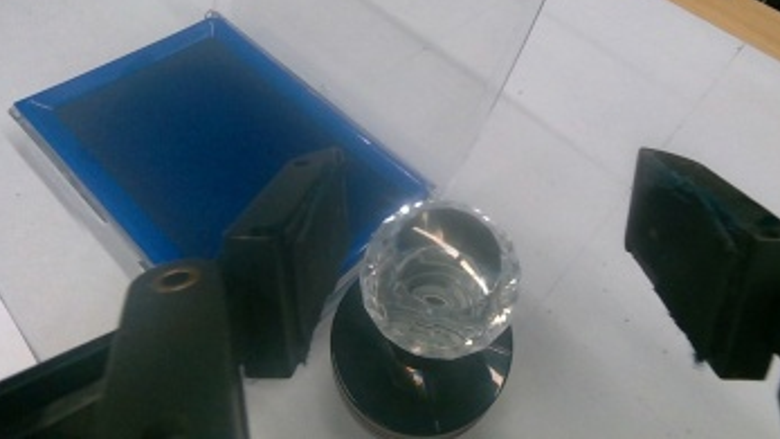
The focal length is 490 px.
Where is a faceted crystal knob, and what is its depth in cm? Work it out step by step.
Position in the image: (441, 264)
Endpoints: (418, 355), (461, 206)
Apparent span = √((461 − 418)² + (355 − 206)²) = 155 px
Actual span ≈ 3.2 cm
Distance = focal length × actual span ÷ apparent span = 490 × 3.2 ÷ 155 = 10.1 cm
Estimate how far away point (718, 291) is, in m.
0.075
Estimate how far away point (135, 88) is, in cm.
18.9
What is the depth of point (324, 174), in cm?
8.9
